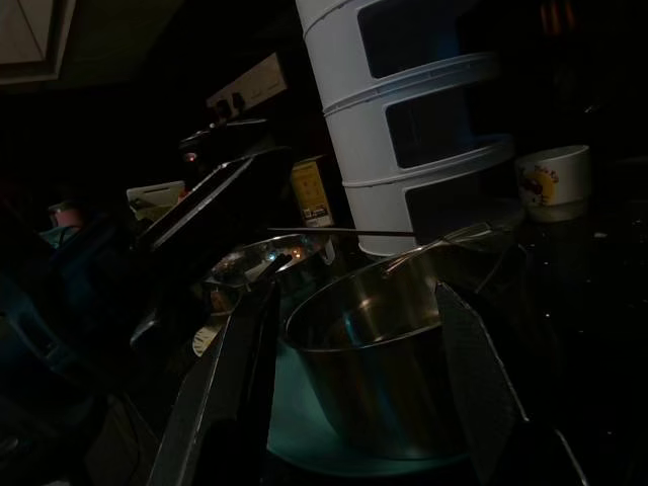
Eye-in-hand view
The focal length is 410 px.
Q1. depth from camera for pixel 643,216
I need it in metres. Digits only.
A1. 0.450

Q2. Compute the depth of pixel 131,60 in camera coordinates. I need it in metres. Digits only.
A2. 1.130

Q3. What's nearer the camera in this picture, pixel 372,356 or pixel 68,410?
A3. pixel 68,410

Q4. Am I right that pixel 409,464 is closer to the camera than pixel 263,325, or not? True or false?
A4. False.

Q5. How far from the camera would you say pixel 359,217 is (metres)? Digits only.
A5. 0.563

